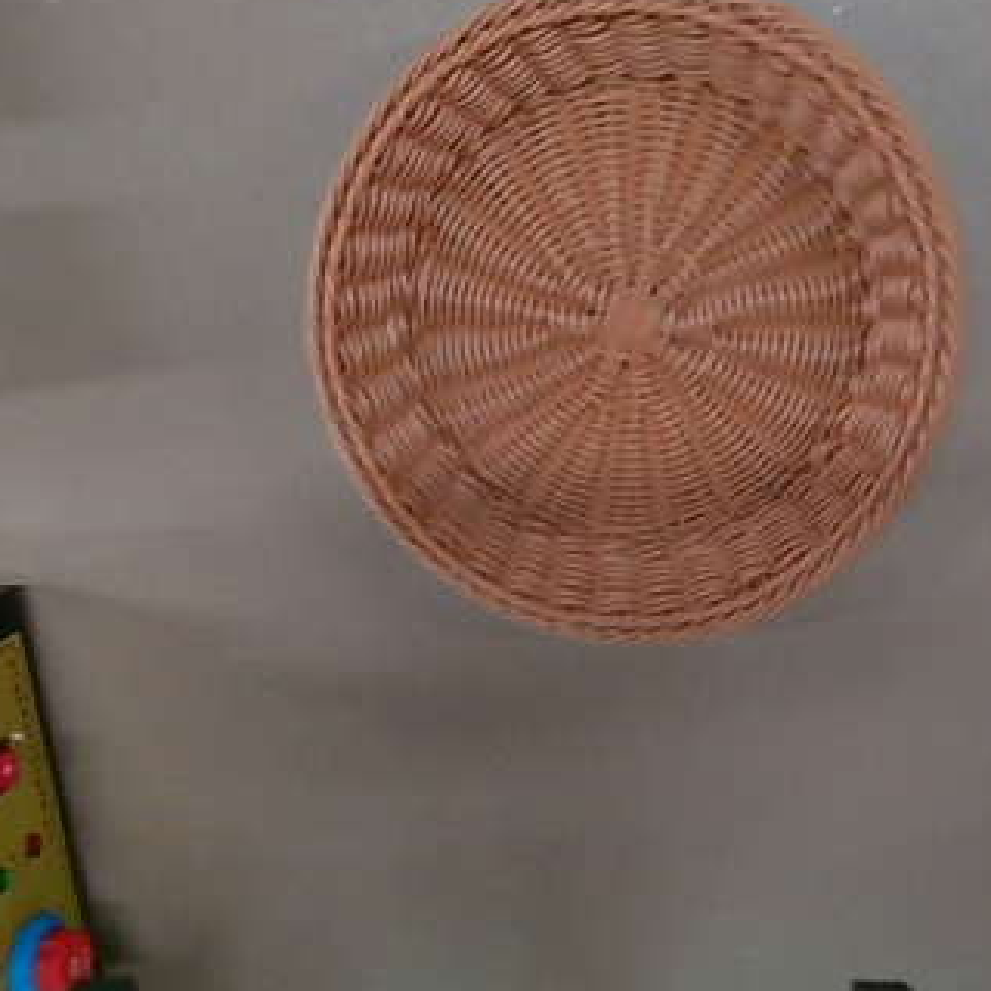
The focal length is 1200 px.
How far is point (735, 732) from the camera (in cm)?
66.0
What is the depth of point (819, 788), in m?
0.668
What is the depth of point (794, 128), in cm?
53.6
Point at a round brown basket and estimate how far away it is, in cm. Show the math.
Location: (636, 274)
Edge pixels: (510, 611), (761, 1)
Apparent size = √((761 - 510)² + (611 - 1)²) = 660 px
True size ≈ 29.0 cm
Depth = focal length × true size / apparent size = 1200 × 29.0 / 660 = 52.7 cm
